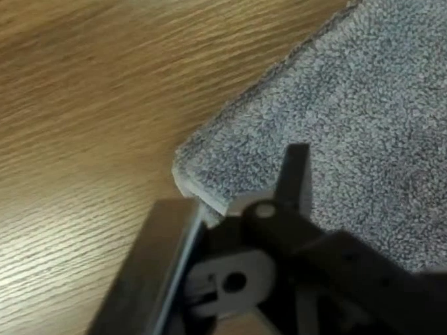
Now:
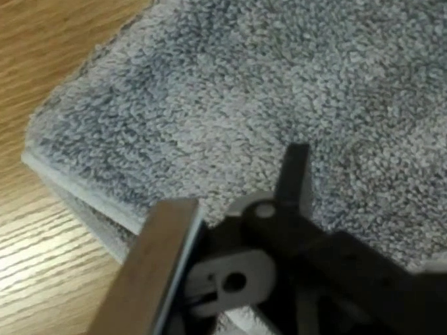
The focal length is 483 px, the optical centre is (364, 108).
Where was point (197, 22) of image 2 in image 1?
[309, 90]
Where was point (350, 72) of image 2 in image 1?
[412, 123]
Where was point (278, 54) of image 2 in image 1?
[363, 111]
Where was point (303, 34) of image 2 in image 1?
[381, 98]
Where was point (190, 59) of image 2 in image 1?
[300, 114]
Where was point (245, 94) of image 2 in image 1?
[338, 138]
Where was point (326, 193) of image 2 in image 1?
[390, 208]
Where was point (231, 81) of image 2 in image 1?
[327, 129]
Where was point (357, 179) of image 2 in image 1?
[413, 197]
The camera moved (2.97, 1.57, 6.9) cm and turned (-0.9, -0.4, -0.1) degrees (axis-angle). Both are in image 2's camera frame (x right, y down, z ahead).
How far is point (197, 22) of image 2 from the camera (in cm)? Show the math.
Same point in image 1: (309, 90)
Lens distortion: small
With the camera's turn undone = (309, 90) rotated by (0.9, 0.4, 0.1) degrees = (312, 82)
Shift in x = 312 − 197 = 115 px
Pixels from centre = 312 − 364 = -52 px
Depth = (focal length × move right − pixels from centre × move ahead) / shift = (483 × 2.97 − (-52) × 6.9) / 115 = (1434.51 − (-358.8)) / 115 = 1793.31 / 115 = 15.6 cm
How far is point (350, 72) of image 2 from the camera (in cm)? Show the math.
Same point in image 1: (412, 123)
Lens distortion: small
With the camera's turn undone = (412, 123) rotated by (0.9, 0.4, 0.1) degrees = (415, 116)
Shift in x = 415 − 350 = 65 px
Pixels from centre = 415 − 364 = 51 px
Depth = (focal length × move right − pixels from centre × move ahead) / shift = (483 × 2.97 − 51 × 6.9) / 65 = (1434.51 − 351.9) / 65 = 1082.61 / 65 = 16.7 cm
